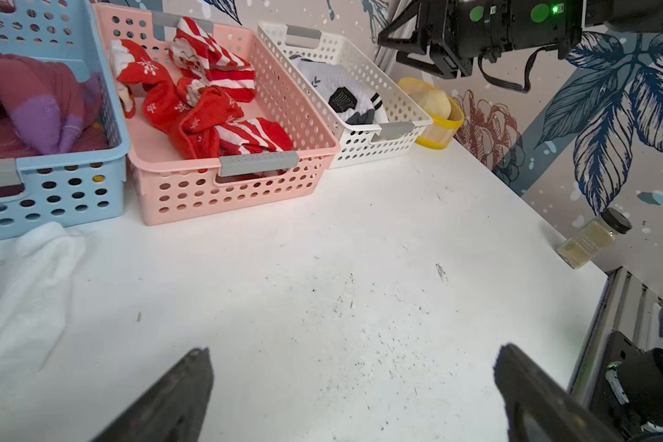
Is the pink basket at (182,187) closer to the left or right edge of the photo? Answer in JSON. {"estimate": "left"}
Which way should I slide the crop box to centre the blue basket at (72,183), right or left? Answer in JSON. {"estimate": "left"}
To remove the part of the blue basket at (72,183) from the shot by discarding one half, right or left, which half goes? Answer in JSON. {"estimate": "left"}
Suppose a robot drags the pink basket at (182,187) a little to the left. Relative to the image, is that away from the centre or toward the centre? Answer in JSON. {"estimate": "away from the centre"}
